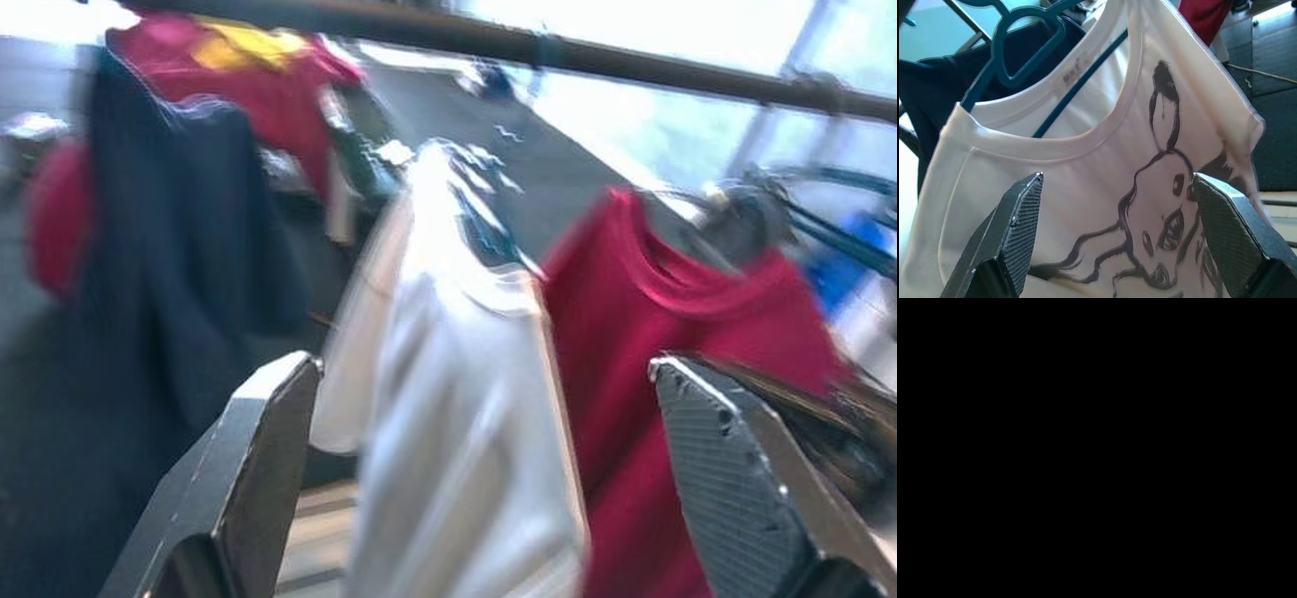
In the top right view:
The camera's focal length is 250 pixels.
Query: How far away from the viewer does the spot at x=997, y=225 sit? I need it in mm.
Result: 77mm
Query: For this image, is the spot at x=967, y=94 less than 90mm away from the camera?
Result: No
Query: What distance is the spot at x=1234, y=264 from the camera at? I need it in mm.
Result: 79mm
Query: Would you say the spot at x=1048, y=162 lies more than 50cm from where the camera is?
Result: No
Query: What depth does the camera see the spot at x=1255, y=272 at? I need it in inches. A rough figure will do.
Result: 3in
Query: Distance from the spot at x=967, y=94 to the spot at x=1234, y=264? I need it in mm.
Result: 177mm
